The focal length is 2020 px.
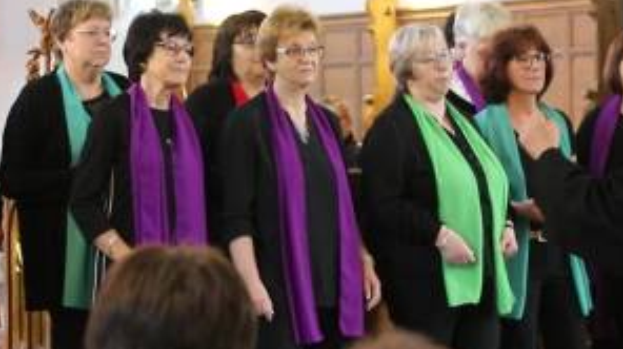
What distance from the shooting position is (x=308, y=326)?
5522mm

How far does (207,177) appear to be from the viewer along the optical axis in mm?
5783

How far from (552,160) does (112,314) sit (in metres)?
2.45

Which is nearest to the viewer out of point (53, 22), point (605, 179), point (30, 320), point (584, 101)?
point (605, 179)

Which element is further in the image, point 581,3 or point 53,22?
point 581,3

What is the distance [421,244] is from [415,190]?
161 millimetres

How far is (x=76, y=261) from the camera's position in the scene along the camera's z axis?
5634 mm

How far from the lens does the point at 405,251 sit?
5.75 m

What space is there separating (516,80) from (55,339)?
1542mm

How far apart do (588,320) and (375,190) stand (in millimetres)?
1058

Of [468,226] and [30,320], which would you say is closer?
[468,226]

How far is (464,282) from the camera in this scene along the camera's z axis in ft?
18.6

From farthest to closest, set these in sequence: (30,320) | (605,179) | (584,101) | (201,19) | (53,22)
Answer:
1. (201,19)
2. (584,101)
3. (30,320)
4. (53,22)
5. (605,179)

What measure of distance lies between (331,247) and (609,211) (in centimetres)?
97

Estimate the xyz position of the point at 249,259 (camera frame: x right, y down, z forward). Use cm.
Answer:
(-17, 23, 541)

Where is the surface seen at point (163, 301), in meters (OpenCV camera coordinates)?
(-0.20, 0.18, 2.80)

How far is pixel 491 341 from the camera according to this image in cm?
579

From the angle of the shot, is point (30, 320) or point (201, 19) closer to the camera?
point (30, 320)

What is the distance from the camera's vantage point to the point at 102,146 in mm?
5507

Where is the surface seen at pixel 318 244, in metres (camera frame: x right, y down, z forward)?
(0.02, 0.19, 5.57)

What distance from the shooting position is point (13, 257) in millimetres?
7156

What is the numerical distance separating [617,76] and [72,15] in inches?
68.9

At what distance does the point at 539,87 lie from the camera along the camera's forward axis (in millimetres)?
6006
